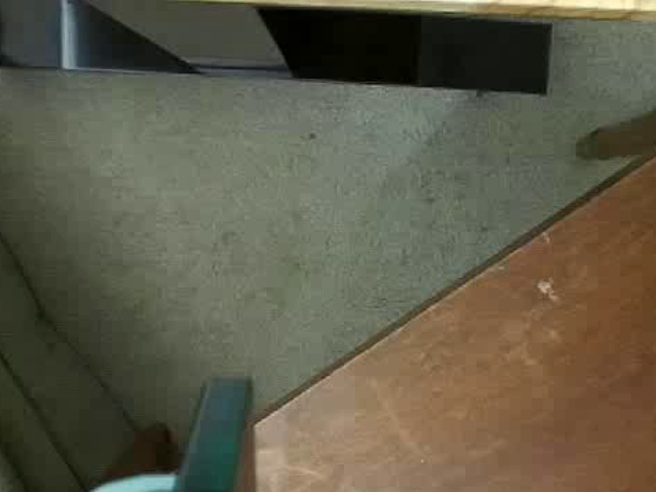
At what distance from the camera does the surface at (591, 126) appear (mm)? approximately 1111 millimetres
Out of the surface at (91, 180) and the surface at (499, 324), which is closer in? the surface at (499, 324)
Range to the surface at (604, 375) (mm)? approximately 600 millimetres
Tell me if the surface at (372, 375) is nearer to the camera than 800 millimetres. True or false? true
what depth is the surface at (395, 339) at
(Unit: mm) approximately 601 millimetres
